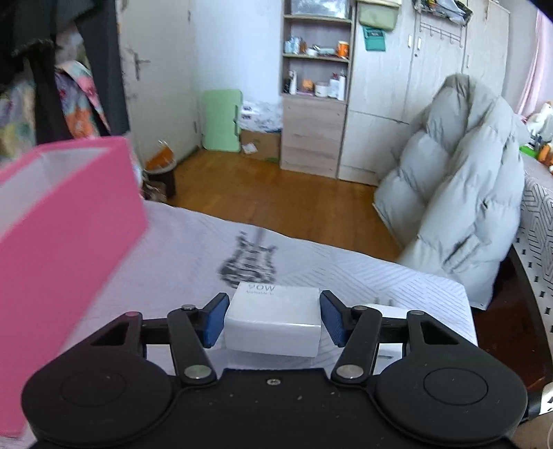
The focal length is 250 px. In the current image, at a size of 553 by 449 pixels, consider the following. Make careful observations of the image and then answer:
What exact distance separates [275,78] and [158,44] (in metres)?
0.991

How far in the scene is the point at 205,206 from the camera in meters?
1.621

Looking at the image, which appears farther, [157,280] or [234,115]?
[234,115]

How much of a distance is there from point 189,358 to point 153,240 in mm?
229

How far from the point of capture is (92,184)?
0.176m

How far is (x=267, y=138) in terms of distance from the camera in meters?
2.012

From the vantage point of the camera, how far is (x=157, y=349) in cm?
17.1

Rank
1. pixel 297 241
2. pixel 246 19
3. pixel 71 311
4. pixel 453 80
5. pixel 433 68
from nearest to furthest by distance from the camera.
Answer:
pixel 71 311 < pixel 297 241 < pixel 453 80 < pixel 433 68 < pixel 246 19

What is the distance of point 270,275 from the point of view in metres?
0.237

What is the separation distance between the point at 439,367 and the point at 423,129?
915 millimetres

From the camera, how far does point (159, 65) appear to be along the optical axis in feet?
4.836

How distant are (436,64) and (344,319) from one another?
75.26 inches

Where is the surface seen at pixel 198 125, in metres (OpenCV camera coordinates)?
(-0.725, -1.129, 2.284)

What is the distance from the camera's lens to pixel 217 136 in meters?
2.313

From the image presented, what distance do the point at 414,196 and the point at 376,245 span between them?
687mm

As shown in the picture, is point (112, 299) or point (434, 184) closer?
point (112, 299)

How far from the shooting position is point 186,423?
0.040 metres

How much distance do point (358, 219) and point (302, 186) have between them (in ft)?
1.649

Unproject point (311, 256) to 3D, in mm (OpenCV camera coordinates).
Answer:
(38, 16, 256)

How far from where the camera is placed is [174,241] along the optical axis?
0.865 feet

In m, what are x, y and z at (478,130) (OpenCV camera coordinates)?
(0.495, -0.267, 0.429)

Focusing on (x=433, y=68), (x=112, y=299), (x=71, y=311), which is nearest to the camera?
(x=71, y=311)

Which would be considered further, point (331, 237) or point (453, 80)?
point (331, 237)
